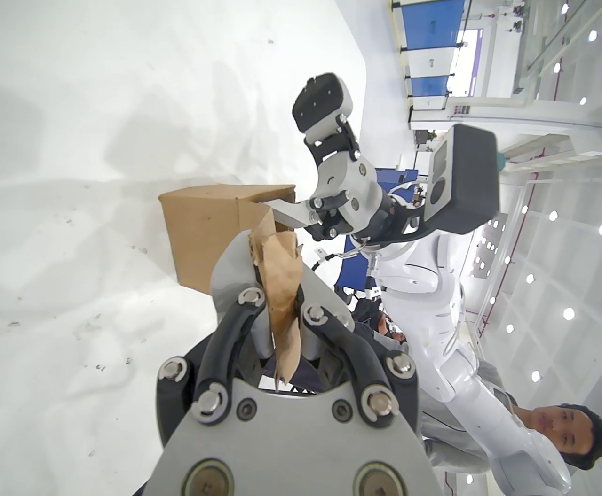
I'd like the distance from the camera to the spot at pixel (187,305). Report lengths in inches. Roughly 8.7 inches from the viewpoint.
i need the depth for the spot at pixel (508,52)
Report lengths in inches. 175.8 inches from the camera.
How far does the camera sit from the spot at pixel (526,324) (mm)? The depth is 5417 millimetres.
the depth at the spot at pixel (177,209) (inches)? The depth is 6.8 inches.
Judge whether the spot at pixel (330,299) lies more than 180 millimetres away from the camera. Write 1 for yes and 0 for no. 0
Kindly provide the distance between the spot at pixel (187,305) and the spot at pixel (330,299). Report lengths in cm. Looks like 17.2 centimetres.
